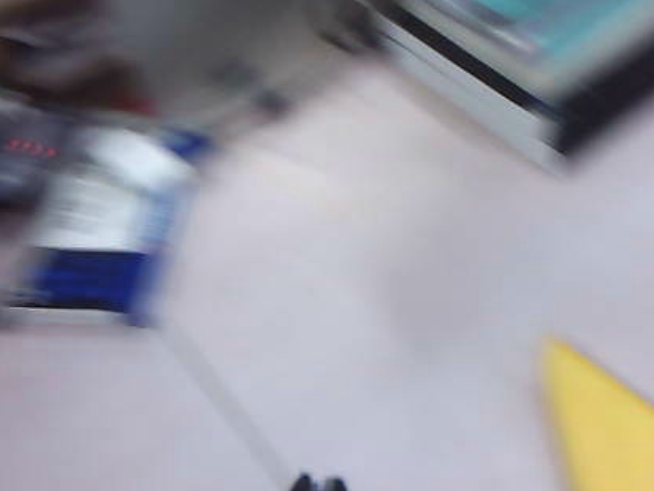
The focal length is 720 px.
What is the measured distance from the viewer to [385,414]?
1.584ft

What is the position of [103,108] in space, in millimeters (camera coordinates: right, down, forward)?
(-202, -125, 670)

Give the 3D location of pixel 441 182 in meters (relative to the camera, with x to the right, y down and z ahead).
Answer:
(0.097, -0.053, 0.604)

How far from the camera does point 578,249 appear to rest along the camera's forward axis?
546mm

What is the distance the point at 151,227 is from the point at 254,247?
0.264ft

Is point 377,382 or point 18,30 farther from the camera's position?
point 18,30

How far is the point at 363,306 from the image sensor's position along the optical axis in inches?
21.14

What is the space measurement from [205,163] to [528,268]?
0.974 ft

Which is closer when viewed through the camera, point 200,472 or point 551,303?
point 200,472

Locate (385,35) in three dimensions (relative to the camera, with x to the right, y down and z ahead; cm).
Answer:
(5.8, -20.8, 69.9)

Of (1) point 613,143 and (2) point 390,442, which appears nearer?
(2) point 390,442

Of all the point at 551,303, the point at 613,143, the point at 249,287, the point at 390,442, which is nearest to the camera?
the point at 390,442

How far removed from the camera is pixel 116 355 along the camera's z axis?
1.758 feet

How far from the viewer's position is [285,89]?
26.88 inches

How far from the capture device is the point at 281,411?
19.45 inches

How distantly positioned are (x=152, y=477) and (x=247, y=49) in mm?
387

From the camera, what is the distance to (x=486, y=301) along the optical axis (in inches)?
20.72

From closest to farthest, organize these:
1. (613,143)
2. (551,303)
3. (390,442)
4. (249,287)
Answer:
(390,442), (551,303), (249,287), (613,143)

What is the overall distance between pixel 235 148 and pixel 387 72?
0.561 ft

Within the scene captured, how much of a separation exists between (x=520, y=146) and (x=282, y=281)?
23.5cm

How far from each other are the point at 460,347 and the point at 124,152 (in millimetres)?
318

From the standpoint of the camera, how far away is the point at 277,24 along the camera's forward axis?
67.9cm

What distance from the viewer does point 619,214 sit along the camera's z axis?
1.842 ft
